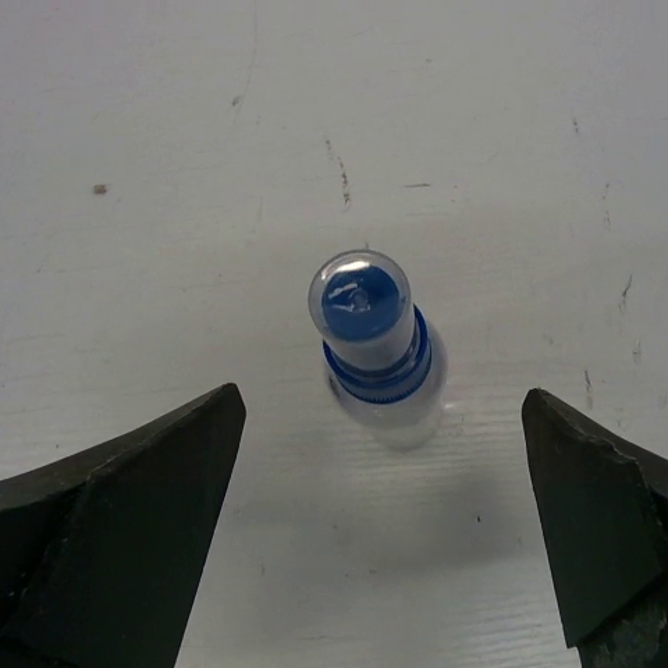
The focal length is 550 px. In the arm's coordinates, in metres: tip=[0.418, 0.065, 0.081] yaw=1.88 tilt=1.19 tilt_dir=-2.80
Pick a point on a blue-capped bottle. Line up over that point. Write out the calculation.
Blue-capped bottle: pixel (383, 351)
Where the gripper would land: (380, 403)
Gap right in the picture ≈ 0.007 m
Gap up in the picture ≈ -0.002 m
Picture right, in the arm's axes = (cos(yaw), sin(yaw)) = (cos(1.88), sin(1.88)) = (-0.304, 0.953)
Picture up, in the arm's axes = (-sin(yaw), cos(yaw)) = (-0.953, -0.304)
Move = gap right × picture right + gap up × picture up = 0.007 × (-0.304, 0.953) + (-0.002) × (-0.953, -0.304) = (0.000, 0.007) m
New position = tip + move = (0.418, 0.065) + (0.000, 0.007) = (0.418, 0.072) m
Distance to move = √(0.000² + 0.007²) = 0.007 m
Lined up already (within 0.02 m)? 0.007 < 0.02, so yes
